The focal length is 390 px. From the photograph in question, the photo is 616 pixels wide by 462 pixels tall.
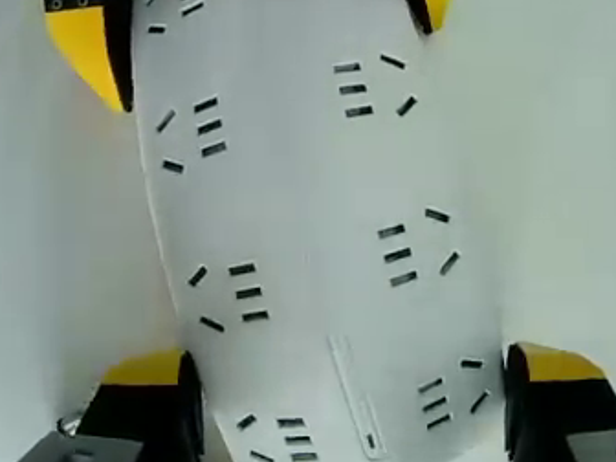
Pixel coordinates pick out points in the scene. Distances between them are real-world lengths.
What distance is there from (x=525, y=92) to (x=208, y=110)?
11.1 centimetres

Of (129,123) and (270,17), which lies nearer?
(270,17)

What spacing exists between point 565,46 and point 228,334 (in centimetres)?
16.2

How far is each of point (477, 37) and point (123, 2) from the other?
125 millimetres

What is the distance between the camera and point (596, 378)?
70 millimetres

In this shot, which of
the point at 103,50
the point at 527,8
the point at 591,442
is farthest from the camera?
the point at 527,8

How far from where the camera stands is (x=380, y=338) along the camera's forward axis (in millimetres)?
96

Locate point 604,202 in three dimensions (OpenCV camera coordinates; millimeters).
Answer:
(115, -8, 120)

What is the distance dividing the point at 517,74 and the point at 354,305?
0.104 m

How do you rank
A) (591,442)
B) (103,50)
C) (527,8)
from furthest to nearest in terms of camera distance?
1. (527,8)
2. (103,50)
3. (591,442)

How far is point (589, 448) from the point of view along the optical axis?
5.1 cm

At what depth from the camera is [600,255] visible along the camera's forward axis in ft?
0.395

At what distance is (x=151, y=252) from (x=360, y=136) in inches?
3.28

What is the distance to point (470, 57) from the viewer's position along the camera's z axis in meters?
0.121

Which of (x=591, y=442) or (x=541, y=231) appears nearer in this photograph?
(x=591, y=442)

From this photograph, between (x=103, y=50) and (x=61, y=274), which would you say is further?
(x=61, y=274)

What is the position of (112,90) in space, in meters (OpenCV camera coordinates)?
(-0.066, -0.044, 0.111)

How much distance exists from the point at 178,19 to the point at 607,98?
0.165m

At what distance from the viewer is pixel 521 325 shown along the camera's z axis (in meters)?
0.123

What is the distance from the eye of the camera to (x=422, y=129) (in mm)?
99

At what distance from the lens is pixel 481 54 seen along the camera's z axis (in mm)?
121

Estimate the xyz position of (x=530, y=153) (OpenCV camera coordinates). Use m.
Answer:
(0.080, -0.027, 0.121)

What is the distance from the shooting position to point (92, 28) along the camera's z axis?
89 mm
